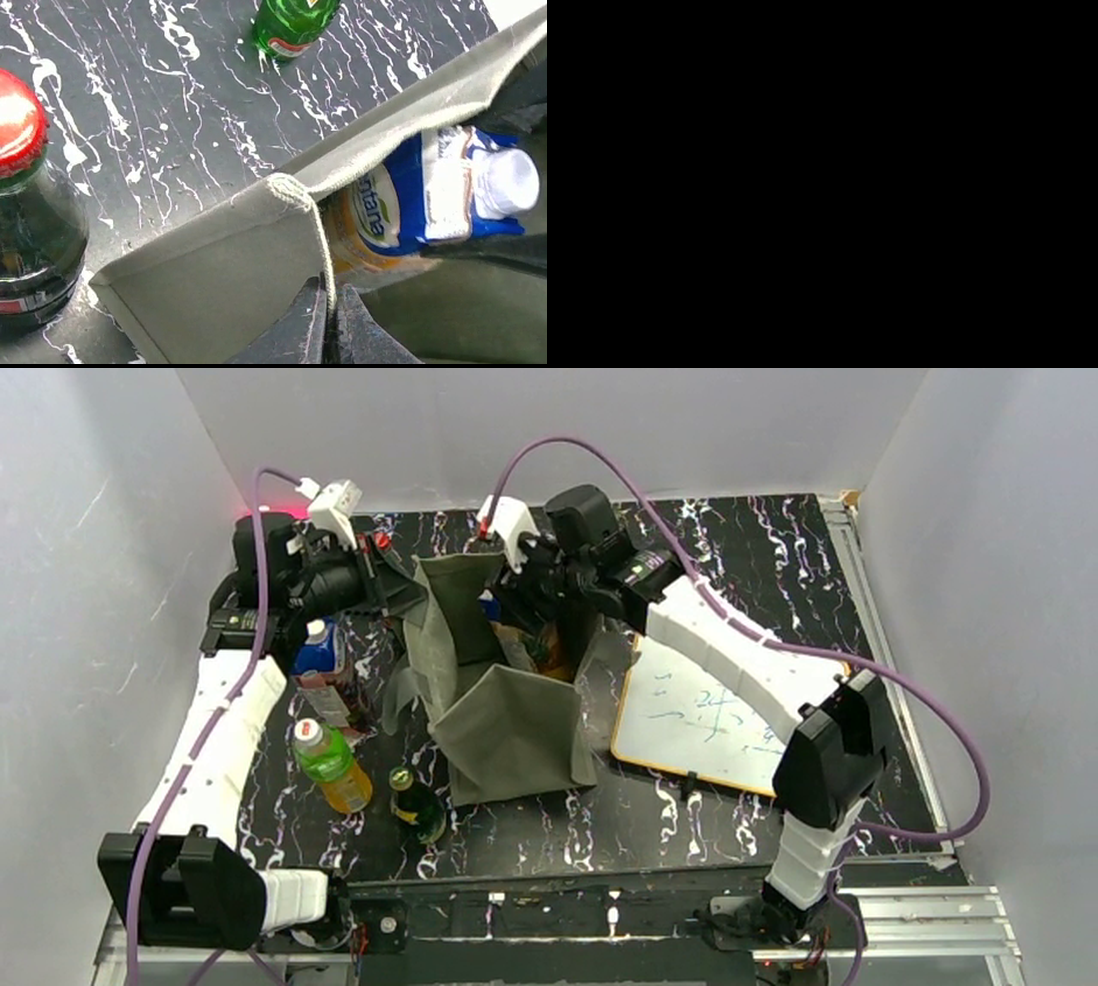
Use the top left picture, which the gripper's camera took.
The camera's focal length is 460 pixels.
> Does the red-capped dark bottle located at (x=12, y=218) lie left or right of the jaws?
left
